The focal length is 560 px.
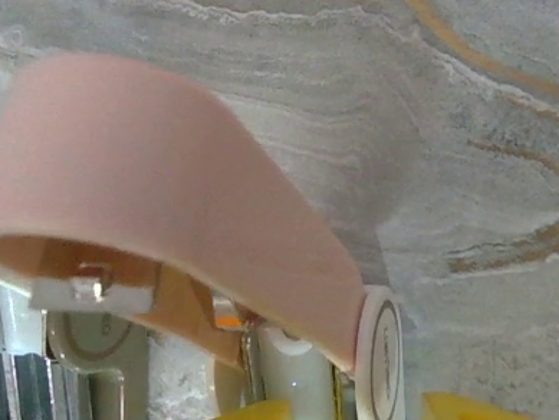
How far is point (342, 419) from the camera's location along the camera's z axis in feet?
0.291

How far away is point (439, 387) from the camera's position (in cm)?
10.2

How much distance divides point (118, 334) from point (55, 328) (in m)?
0.017

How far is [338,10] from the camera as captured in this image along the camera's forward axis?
0.334 feet

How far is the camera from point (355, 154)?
104 millimetres

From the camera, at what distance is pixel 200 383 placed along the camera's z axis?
0.123m

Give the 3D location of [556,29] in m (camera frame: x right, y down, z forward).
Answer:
(0.046, -0.030, 0.087)

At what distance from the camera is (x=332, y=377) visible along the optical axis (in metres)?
0.088

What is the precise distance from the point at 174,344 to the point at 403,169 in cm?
6.3

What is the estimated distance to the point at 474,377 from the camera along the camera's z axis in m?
0.100

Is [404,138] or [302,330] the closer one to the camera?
[302,330]

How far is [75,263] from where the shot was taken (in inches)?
2.05

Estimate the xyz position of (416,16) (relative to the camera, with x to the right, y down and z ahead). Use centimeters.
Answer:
(2.4, -3.4, 9.6)

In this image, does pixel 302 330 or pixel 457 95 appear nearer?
pixel 302 330

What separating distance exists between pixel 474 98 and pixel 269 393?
61 mm

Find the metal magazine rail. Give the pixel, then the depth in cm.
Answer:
(26, 397), 11.6 cm

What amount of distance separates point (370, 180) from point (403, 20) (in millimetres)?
29
